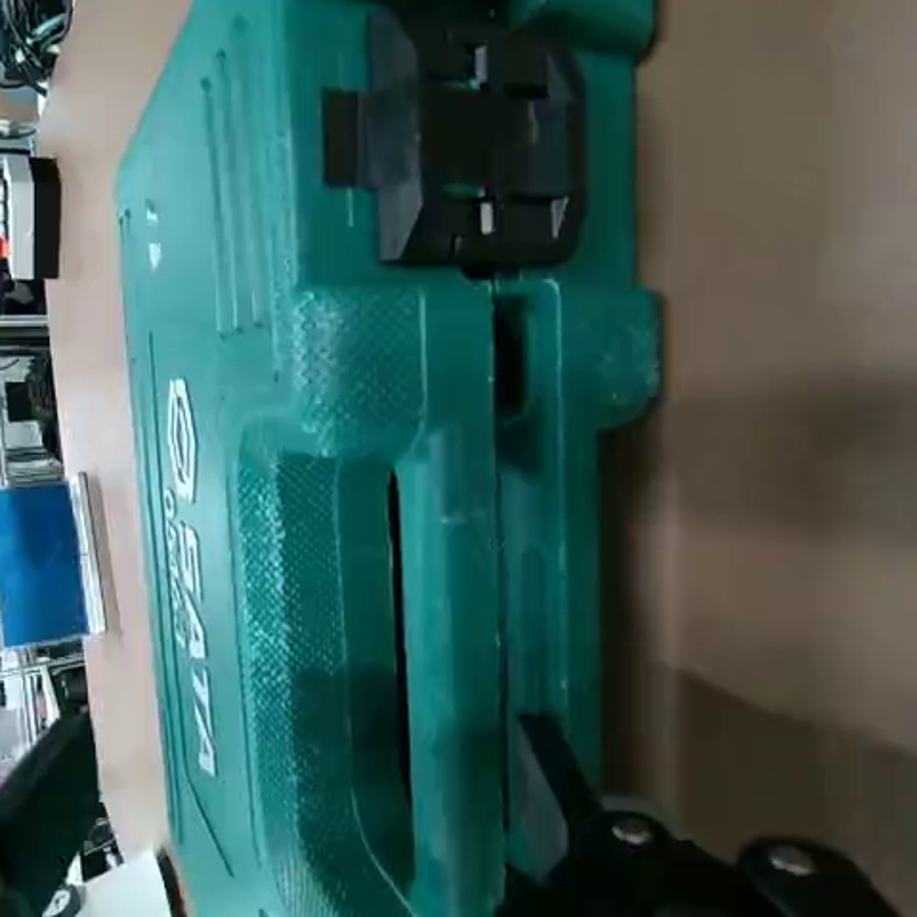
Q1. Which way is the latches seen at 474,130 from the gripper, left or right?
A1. Right.

